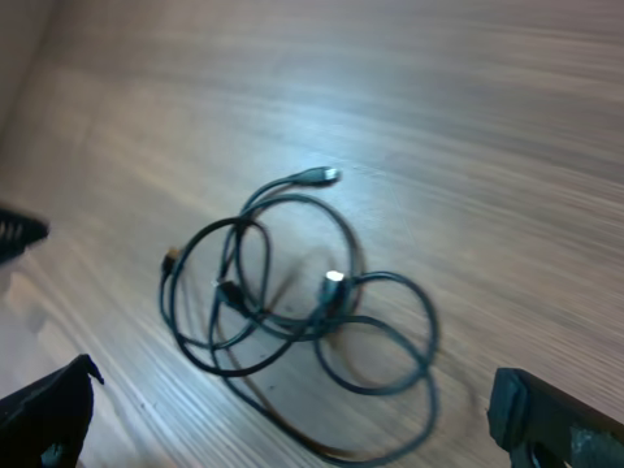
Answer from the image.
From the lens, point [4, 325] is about 0.622 m away.
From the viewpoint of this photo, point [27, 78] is 0.728 m away.
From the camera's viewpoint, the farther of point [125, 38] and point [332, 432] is point [125, 38].
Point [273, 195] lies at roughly 0.418 m from the camera.
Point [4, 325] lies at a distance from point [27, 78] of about 0.433 m.
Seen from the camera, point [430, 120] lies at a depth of 0.354 m.
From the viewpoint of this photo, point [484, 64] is 0.341 m away.
